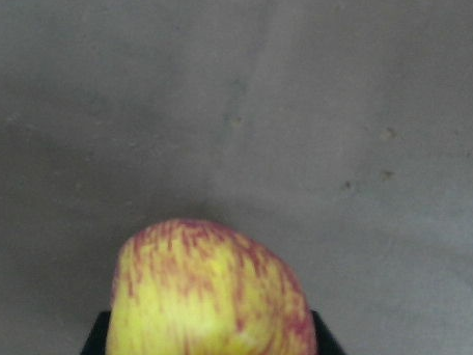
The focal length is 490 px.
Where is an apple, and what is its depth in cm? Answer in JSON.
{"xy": [211, 344], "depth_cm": 10.7}
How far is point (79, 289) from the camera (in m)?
0.175
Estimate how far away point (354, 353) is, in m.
0.182
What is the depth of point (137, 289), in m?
0.119
